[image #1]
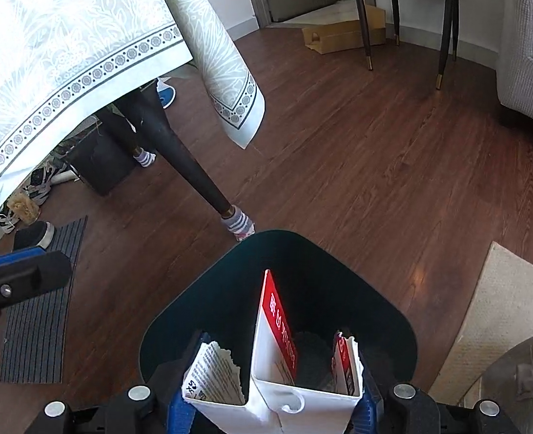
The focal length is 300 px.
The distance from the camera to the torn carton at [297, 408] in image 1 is 7.7cm.
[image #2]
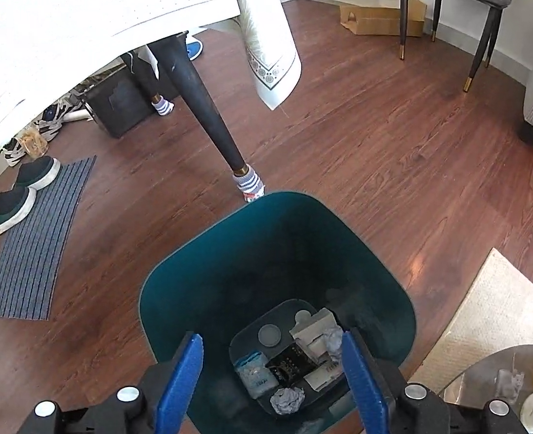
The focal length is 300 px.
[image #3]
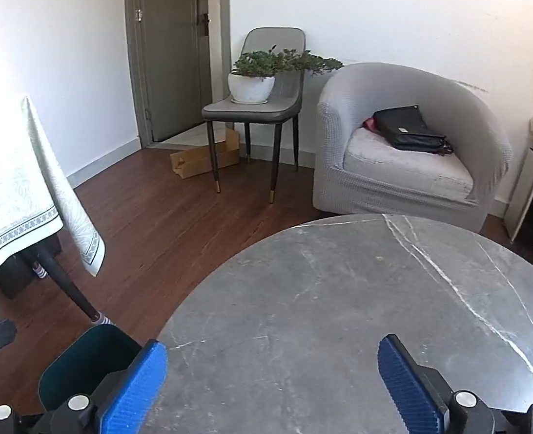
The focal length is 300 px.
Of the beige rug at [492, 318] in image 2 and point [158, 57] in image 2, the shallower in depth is point [158, 57] in image 2.
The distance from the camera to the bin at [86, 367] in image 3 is 47.6cm.
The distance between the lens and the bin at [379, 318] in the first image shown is 26.6cm.
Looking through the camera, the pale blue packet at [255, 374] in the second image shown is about 44.6cm away.
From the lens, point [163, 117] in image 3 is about 231.6cm away.
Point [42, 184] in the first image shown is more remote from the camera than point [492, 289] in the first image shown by 60.6cm.
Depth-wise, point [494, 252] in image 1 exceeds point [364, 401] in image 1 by 43.8cm.
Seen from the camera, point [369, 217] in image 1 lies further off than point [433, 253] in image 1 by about 9.2cm.
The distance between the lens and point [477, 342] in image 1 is 41.1cm.
